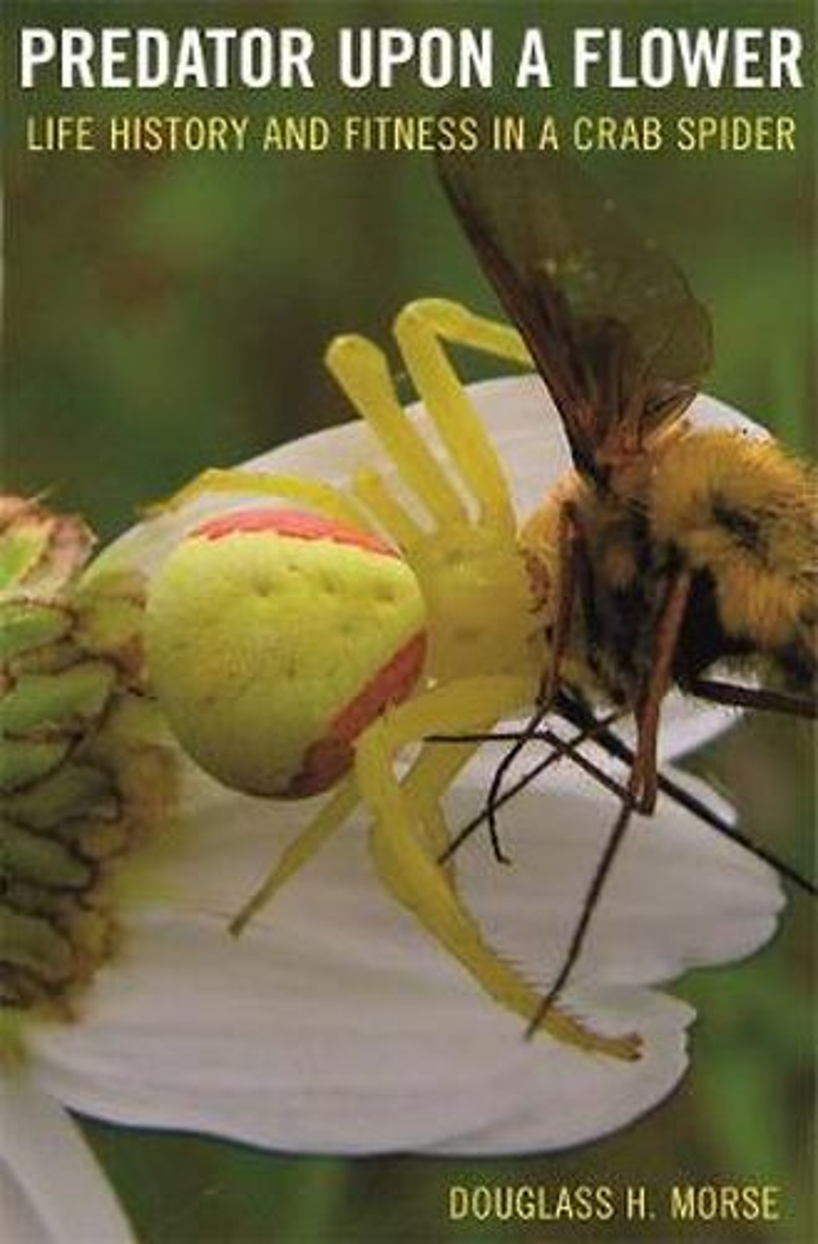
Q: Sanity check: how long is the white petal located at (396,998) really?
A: 1.6 cm
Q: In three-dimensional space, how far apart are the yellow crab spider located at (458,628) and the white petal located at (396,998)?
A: 0.8 cm
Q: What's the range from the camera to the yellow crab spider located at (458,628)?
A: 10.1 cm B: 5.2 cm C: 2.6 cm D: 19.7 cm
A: A
